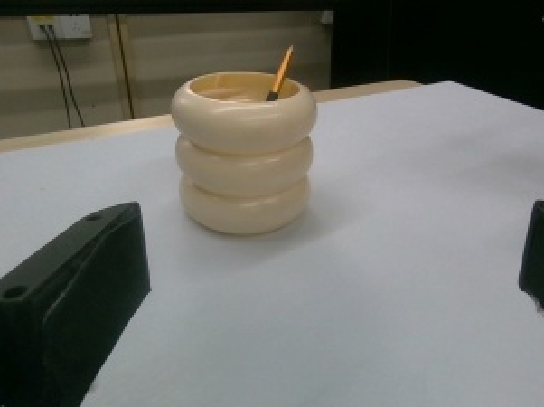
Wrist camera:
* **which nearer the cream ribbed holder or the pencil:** the cream ribbed holder
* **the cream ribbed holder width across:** 9.6 cm
